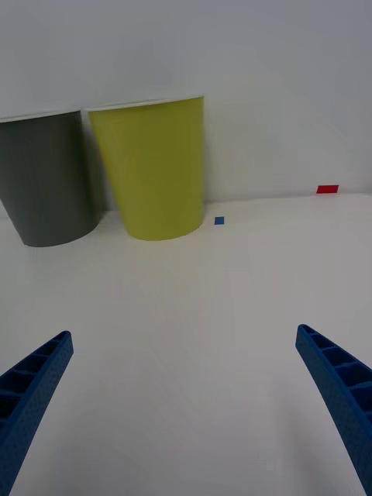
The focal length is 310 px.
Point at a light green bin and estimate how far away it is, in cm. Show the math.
Pixel: (155, 167)
Edges: (146, 103), (161, 240)
Apparent size = sqrt((161 - 146)**2 + (240 - 103)**2) = 138 px
True size ~ 23.0 cm
Depth = focal length * true size / apparent size = 310 * 23.0 / 138 = 51.7 cm
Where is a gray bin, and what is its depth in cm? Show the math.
Pixel: (48, 179)
Edges: (33, 115), (55, 244)
Apparent size = sqrt((55 - 33)**2 + (244 - 115)**2) = 131 px
True size ~ 23.3 cm
Depth = focal length * true size / apparent size = 310 * 23.3 / 131 = 55.1 cm
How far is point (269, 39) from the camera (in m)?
0.53
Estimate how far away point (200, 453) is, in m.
0.23
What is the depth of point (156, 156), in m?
0.47
